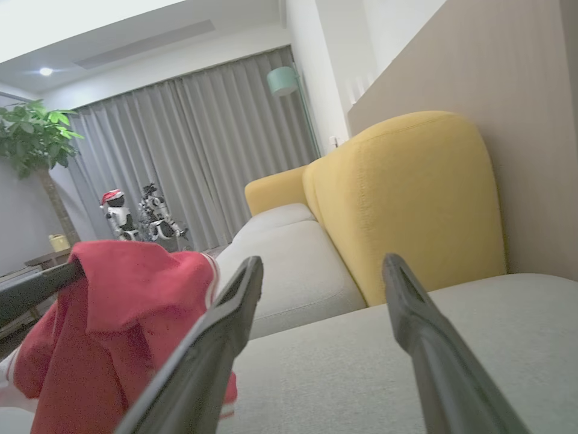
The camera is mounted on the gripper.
In this image, the depth of the spot at 374,376 is roughly 0.31 m.
The real-world distance between the spot at 374,376 and the spot at 147,147 is approximately 4.09 m.
Depth-wise, the spot at 271,203 exceeds the spot at 568,149 by 2.60 m.
The vector from the spot at 379,382 to the spot at 271,203 has a length of 2.75 m.
Looking at the spot at 323,47 and the spot at 147,147, the one further back is the spot at 147,147.
